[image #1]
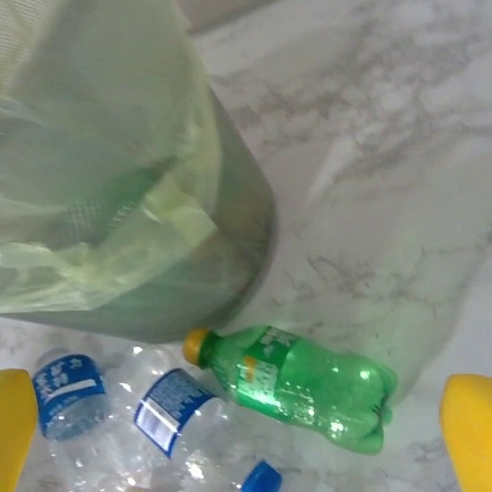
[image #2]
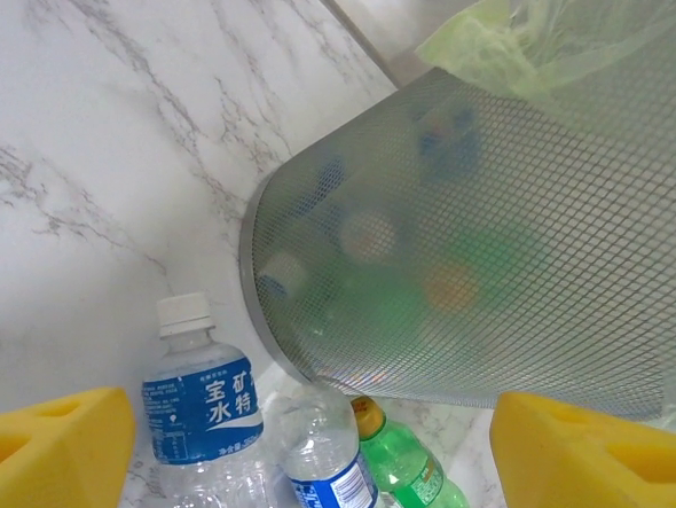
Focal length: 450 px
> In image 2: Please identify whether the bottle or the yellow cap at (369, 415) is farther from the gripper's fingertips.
yellow cap
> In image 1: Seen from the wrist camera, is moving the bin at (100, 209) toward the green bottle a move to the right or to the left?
right
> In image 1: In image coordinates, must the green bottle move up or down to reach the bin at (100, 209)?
up
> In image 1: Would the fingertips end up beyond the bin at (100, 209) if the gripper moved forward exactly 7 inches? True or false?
true
